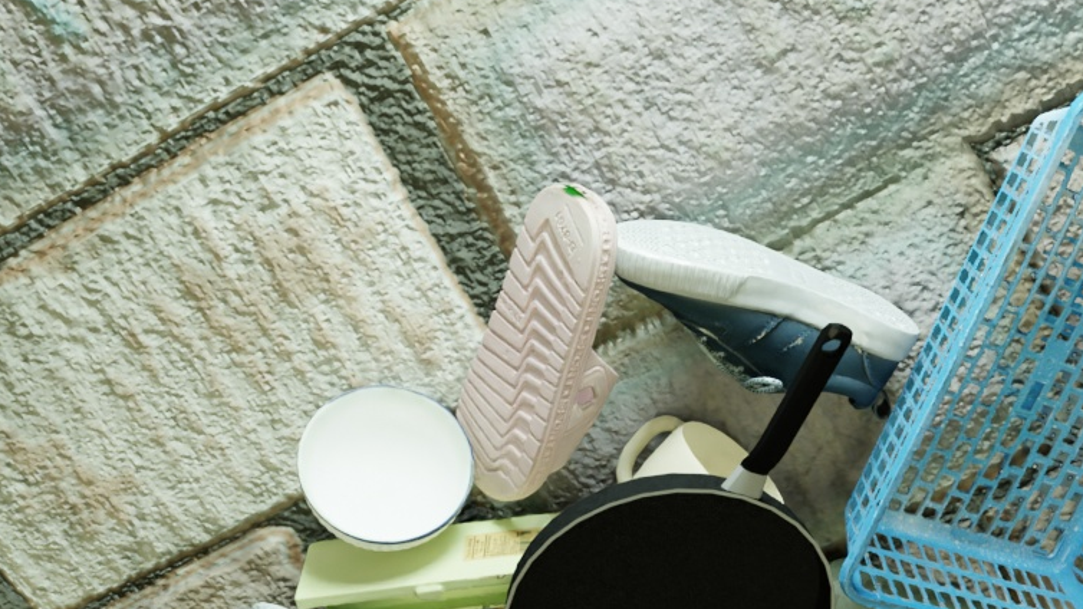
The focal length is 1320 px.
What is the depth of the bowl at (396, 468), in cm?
91.7
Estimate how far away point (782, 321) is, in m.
0.850
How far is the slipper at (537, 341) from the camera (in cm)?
88.2
